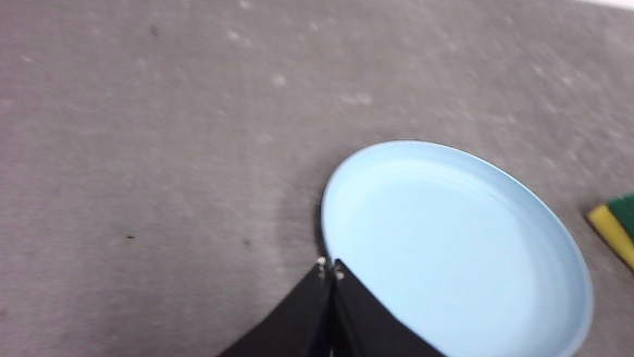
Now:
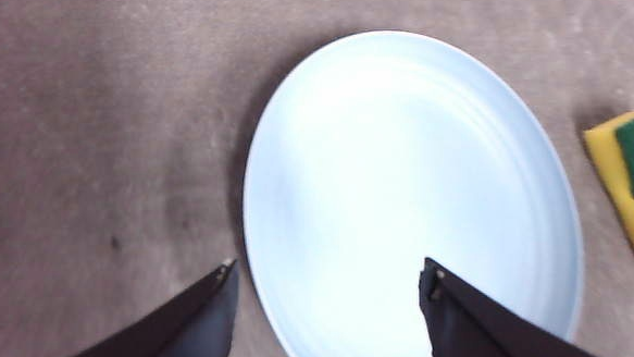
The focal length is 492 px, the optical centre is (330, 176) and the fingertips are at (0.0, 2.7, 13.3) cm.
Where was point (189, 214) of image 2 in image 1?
[290, 234]
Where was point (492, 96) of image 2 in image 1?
[498, 181]
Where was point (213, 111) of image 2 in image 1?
[306, 185]
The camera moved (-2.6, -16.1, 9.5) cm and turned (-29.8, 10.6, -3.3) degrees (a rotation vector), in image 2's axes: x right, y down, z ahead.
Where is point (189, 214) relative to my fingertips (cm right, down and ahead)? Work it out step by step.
Same point in image 1: (290, 234)
Lens distortion: small
With the camera's turn undone = (290, 234) rotated by (29.8, -10.6, 3.3) degrees = (191, -43)
Shift in y = -43 - 214 = -257 px
Pixels from centre = -43 - 176 = -219 px
Depth = (focal length · move down - pixels from centre · move ahead) / shift = (492 · (-16.1) - (-219) · 9.5) / (-257) = (-7921.2 - (-2080.5)) / (-257) = -5840.7 / (-257) = 22.7 cm
Right of the camera = (x - centre x) · depth / focal length = (189 - 330) · 22.7 / 492 = -6.5 cm
Down from the camera = (y - centre y) · depth / focal length = (214 - 176) · 22.7 / 492 = 1.8 cm
Offset = (right, down, depth) - fingertips = (-6.5, 1.8, 22.7) - (0.0, 2.7, 13.3) = (-6.5, -0.9, 9.4) cm
Is that point where the fingertips would close? no
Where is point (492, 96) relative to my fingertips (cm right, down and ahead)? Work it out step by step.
Same point in image 1: (498, 181)
Lens distortion: small
With the camera's turn undone = (498, 181) rotated by (29.8, -10.6, 3.3) degrees = (422, -84)
Shift in y = -84 - 96 = -180 px
Pixels from centre = -84 - 176 = -260 px
Depth = (focal length · move down - pixels from centre · move ahead) / shift = (492 · (-16.1) - (-260) · 9.5) / (-180) = (-7921.2 - (-2470)) / (-180) = -5451.2 / (-180) = 30.3 cm
Right of the camera = (x - centre x) · depth / focal length = (492 - 330) · 30.3 / 492 = 10.0 cm
Down from the camera = (y - centre y) · depth / focal length = (96 - 176) · 30.3 / 492 = -4.9 cm
Offset = (right, down, depth) - fingertips = (10.0, -4.9, 30.3) - (0.0, 2.7, 13.3) = (10.0, -7.6, 17.0) cm
Is that point where the fingertips would close? no
